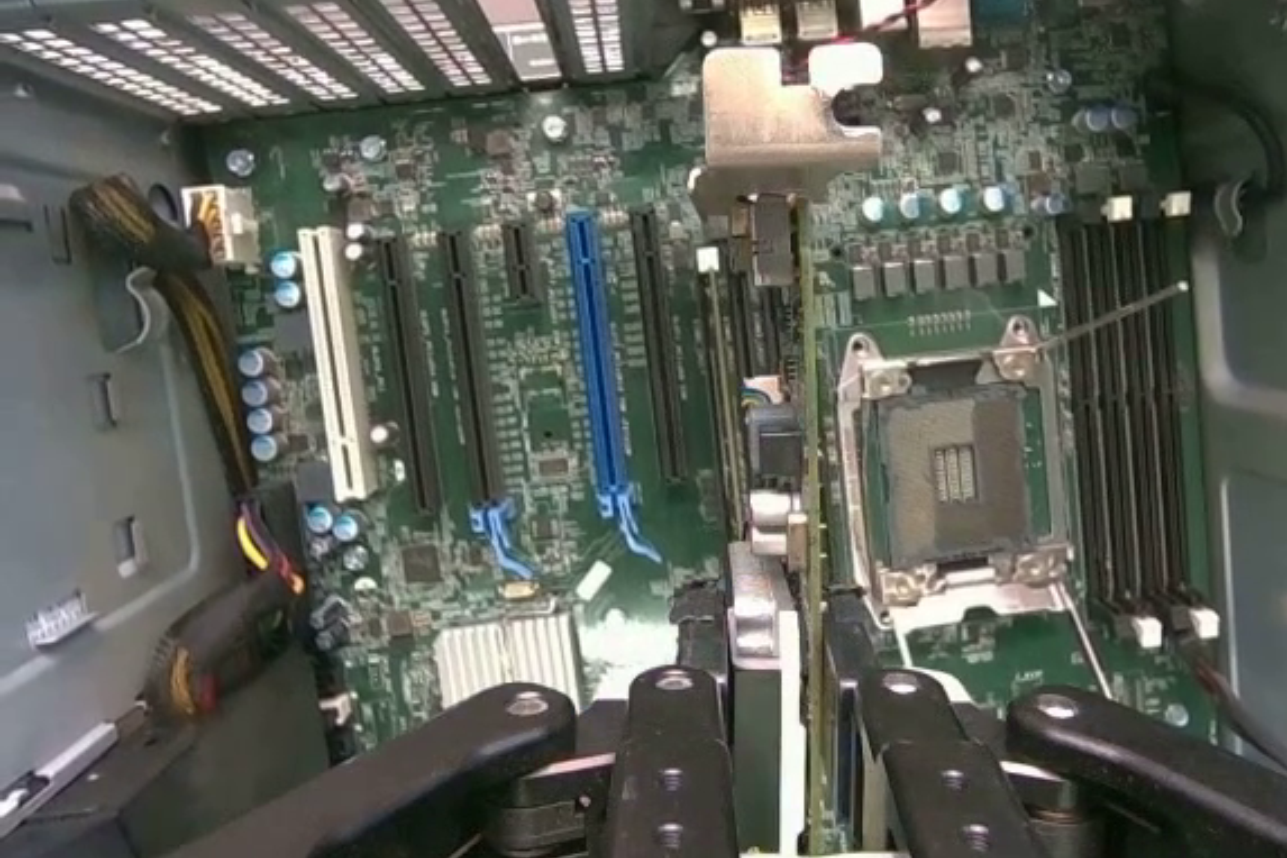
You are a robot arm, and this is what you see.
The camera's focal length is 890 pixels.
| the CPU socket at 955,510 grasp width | 0.077 meters |
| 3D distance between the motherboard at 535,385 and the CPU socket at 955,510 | 0.148 meters |
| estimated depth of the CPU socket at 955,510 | 0.302 meters |
